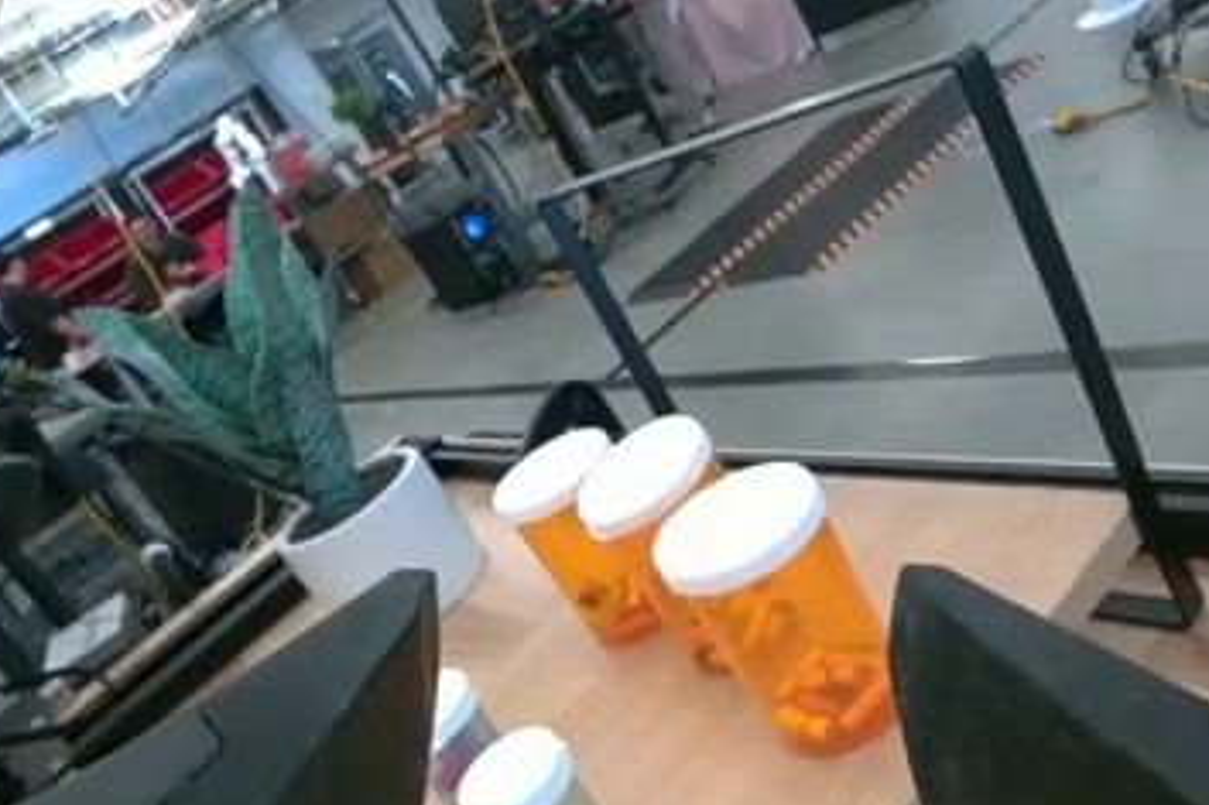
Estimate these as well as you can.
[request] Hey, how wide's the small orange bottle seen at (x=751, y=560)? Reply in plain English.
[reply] The physical width of the small orange bottle seen at (x=751, y=560) comes out to 3.8 cm.
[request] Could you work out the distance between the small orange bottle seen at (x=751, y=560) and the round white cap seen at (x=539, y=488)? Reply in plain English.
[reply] A string stretched from the small orange bottle seen at (x=751, y=560) to the round white cap seen at (x=539, y=488) would measure 12.4 cm.
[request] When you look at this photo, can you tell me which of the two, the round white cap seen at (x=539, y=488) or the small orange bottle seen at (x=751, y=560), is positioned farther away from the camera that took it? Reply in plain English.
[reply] Seen from the camera, of the round white cap seen at (x=539, y=488) and the small orange bottle seen at (x=751, y=560) the further one is the round white cap.
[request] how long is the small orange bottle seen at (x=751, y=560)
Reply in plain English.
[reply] The real-world length of the small orange bottle seen at (x=751, y=560) comes to approximately 7.8 cm.
